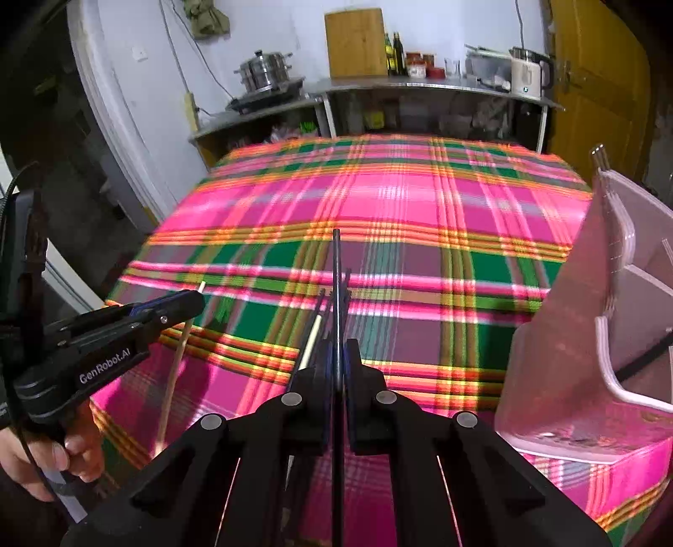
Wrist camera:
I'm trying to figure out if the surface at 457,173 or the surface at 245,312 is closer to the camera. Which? The surface at 245,312.
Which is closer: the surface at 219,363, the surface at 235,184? The surface at 219,363.
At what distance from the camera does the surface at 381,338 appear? 185 mm.
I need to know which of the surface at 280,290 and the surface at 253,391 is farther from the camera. The surface at 280,290.
